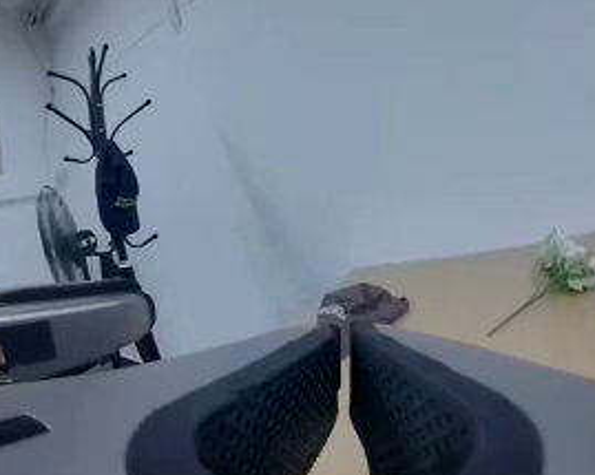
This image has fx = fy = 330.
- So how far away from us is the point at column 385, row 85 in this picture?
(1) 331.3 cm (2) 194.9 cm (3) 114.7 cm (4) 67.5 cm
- 3
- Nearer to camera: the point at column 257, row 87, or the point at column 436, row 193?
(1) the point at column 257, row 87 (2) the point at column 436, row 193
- 2
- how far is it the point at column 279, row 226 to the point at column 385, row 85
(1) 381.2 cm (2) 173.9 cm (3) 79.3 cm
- 3
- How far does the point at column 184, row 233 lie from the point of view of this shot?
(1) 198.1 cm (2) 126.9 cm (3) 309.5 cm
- 1
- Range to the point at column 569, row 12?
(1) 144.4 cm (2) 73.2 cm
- 2
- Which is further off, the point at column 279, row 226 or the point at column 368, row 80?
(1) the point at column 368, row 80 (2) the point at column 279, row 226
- 2
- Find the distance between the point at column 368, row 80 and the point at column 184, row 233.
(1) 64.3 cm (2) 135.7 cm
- 2
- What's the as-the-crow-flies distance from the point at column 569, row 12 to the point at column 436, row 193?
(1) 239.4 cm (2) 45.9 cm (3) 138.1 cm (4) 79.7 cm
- 4
